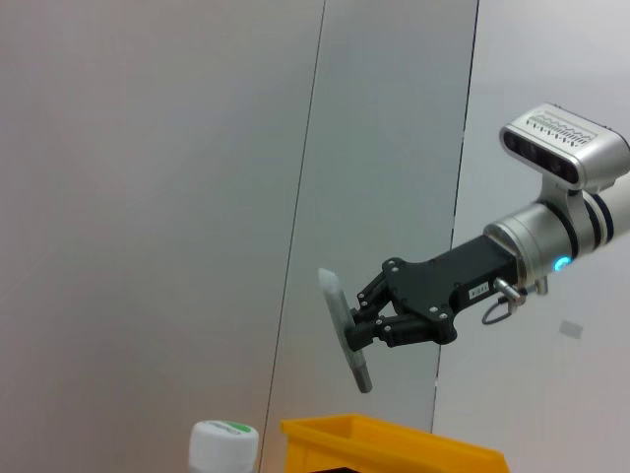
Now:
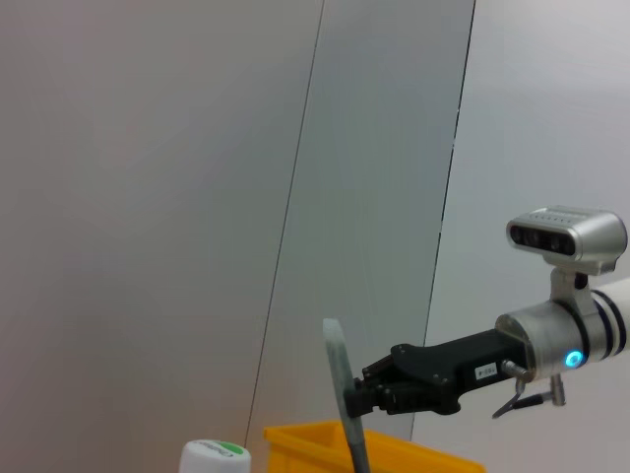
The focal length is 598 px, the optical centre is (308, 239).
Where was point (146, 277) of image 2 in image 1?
[159, 275]
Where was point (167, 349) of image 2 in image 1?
[183, 345]
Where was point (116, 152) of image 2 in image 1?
[125, 153]
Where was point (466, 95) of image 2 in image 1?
[473, 86]
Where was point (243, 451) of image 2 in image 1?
[251, 430]
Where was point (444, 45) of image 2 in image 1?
[449, 38]
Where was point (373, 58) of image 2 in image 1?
[377, 53]
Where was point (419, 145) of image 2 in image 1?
[428, 138]
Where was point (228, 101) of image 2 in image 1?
[234, 101]
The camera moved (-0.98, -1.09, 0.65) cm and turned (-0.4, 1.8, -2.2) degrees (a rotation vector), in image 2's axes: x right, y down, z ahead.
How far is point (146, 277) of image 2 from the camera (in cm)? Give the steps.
Match in image 1: (159, 275)
Lens distortion: small
Corrected for the turn = (159, 275) rotated by (0.4, -1.8, 2.2) degrees = (138, 265)
Parallax in y = 265 − 277 = -12 px
Pixels from centre = 265 − 239 = 26 px
Depth = (focal length × move down − pixels from centre × move ahead) / parallax = (598 × (-1.09) − 26 × 0.65) / (-12) = (-651.82 − 16.9) / (-12) = -668.72 / (-12) = 55.7 cm
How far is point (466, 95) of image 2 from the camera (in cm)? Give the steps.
Match in image 1: (473, 86)
Lens distortion: small
Corrected for the turn = (473, 86) rotated by (0.4, -1.8, 2.2) degrees = (459, 89)
Parallax in x = 459 − 466 = -7 px, too small to triangulate
Estimated depth ≈ 104.1 cm
